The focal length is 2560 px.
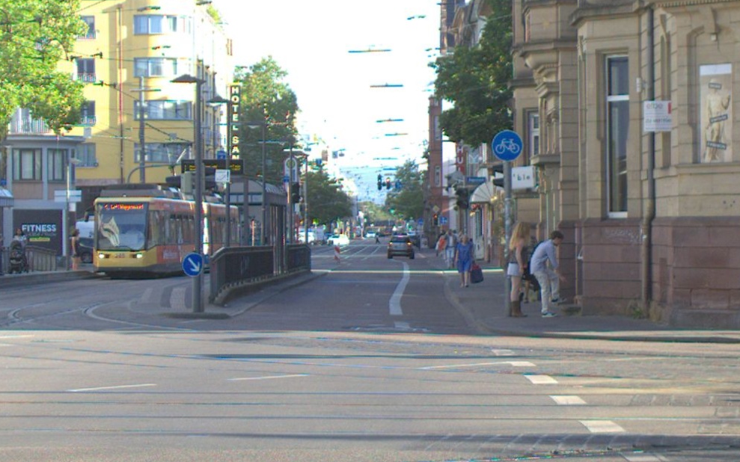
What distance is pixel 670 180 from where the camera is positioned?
1752 inches

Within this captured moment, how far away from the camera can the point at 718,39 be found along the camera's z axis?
40.0 meters

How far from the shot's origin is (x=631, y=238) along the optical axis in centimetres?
4595

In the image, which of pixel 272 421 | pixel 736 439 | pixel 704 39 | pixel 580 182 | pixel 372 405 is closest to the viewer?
pixel 736 439

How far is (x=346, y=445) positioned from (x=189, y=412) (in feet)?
12.1

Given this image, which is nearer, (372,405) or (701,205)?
(372,405)

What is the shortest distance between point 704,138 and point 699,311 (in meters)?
2.67

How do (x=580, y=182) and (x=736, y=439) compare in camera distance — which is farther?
(x=580, y=182)

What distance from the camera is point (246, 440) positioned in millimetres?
17864

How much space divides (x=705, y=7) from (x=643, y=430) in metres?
21.7

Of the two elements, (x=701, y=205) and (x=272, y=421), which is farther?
(x=701, y=205)

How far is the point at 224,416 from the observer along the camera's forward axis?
813 inches

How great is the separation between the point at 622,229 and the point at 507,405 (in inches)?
971

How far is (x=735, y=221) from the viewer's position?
39.5 meters

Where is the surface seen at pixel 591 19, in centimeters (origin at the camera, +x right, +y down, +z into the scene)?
(465, -441, 5400)

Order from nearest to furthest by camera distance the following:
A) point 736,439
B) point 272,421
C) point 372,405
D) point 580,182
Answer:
point 736,439 < point 272,421 < point 372,405 < point 580,182

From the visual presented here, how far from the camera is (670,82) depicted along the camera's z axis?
4456 cm

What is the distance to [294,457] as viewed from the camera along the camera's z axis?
16551 millimetres

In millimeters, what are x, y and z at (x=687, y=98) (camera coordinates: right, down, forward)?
(5290, -2193, 42842)

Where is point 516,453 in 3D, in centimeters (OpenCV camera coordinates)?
(97, 146, 1699)

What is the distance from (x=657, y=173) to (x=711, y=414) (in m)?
25.5

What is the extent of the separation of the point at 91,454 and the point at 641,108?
108ft

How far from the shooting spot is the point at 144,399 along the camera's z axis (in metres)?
22.5
